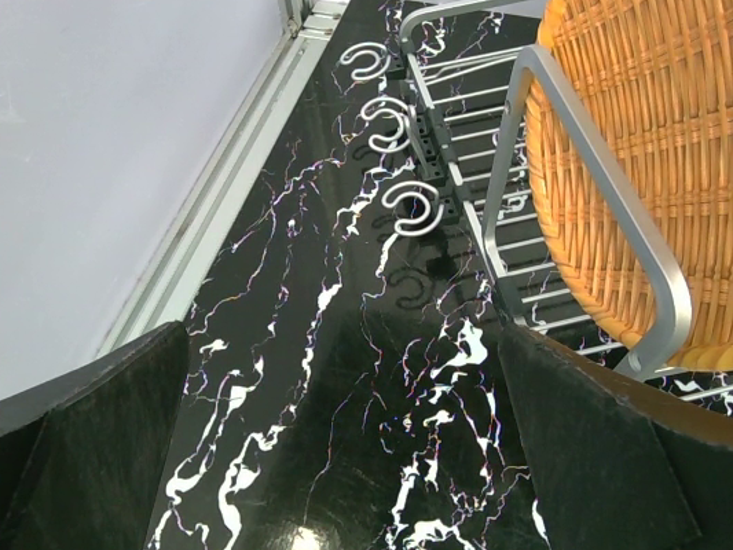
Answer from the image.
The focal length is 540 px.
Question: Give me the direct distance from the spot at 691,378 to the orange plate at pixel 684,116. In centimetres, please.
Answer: 28.5 cm.

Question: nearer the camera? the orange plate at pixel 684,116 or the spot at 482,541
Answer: The orange plate at pixel 684,116.

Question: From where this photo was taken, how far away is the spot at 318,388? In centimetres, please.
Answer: 41.9 cm.

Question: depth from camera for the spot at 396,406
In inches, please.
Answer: 16.1 in.

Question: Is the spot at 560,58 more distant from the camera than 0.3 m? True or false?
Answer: False.

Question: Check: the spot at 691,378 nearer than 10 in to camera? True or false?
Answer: False.

